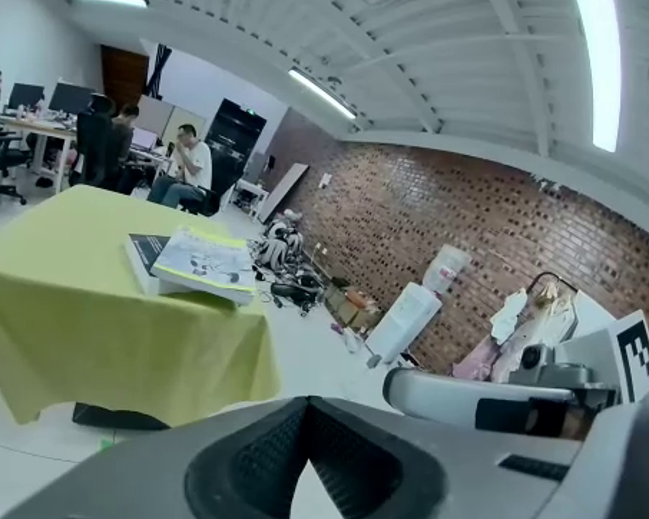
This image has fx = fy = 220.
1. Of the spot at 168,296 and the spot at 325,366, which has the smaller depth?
The spot at 168,296.
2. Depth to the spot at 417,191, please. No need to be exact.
About 9 ft.
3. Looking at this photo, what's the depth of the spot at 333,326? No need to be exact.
About 7 ft.
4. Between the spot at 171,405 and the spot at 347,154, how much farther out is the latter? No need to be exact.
About 12 ft.
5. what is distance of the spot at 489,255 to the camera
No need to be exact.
About 6 ft.
